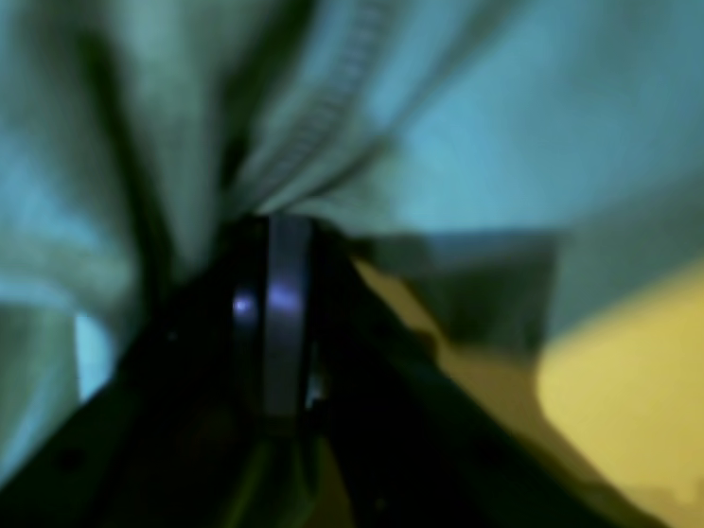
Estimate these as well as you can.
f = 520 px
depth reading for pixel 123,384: 2.7 in
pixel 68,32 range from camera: 4.4 in
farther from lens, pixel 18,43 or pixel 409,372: Pixel 18,43
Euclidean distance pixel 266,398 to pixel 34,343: 2.5 in
